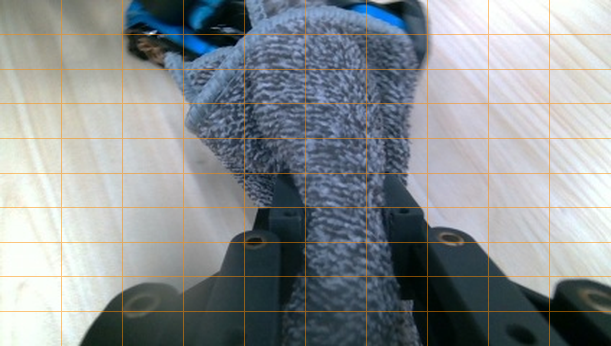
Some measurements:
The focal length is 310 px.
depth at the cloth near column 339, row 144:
7.9 centimetres
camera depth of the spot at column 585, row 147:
15.1 centimetres
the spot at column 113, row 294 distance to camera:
12.0 centimetres
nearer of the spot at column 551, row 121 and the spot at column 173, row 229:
the spot at column 173, row 229
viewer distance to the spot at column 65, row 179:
13.9 centimetres
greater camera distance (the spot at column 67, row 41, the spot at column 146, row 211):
the spot at column 67, row 41
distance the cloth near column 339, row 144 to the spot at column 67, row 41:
17.9 centimetres
